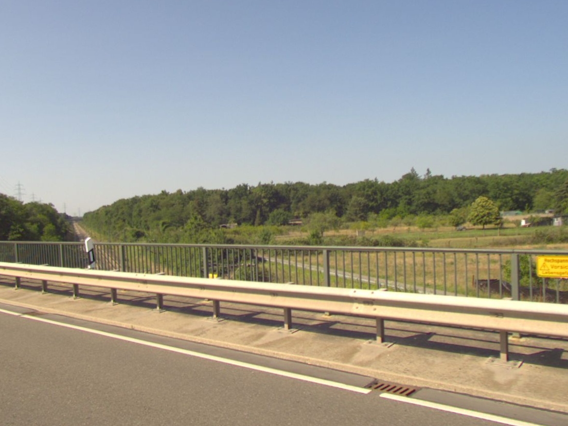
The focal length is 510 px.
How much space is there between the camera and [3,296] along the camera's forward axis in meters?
12.2

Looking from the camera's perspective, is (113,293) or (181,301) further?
(113,293)

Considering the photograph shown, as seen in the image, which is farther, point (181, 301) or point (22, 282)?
point (22, 282)

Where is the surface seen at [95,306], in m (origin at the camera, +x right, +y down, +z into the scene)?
(-3.84, 1.85, 10.03)

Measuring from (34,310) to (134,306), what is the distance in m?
2.18

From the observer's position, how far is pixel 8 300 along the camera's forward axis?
37.4ft

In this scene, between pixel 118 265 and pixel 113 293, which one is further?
pixel 118 265

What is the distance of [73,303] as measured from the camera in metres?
10.1

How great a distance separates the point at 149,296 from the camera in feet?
26.5

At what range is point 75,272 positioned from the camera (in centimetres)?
1153

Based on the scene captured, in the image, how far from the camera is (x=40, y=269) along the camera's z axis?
12554 millimetres

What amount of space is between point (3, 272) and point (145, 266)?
4.85m

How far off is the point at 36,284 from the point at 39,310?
639 millimetres

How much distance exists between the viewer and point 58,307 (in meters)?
10.3

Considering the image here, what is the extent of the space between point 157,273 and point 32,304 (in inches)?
125

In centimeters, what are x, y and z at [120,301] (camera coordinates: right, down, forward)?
(-345, 182, 1047)

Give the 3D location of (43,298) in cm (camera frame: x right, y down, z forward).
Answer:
(-559, 194, 1135)

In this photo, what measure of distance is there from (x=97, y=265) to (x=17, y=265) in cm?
405

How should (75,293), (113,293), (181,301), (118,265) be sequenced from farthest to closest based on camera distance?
(118,265) > (75,293) > (113,293) > (181,301)

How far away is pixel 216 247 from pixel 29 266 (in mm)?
62439

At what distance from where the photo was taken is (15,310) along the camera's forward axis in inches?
399

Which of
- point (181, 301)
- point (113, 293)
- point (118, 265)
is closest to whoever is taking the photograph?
point (181, 301)

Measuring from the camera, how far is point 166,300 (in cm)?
783
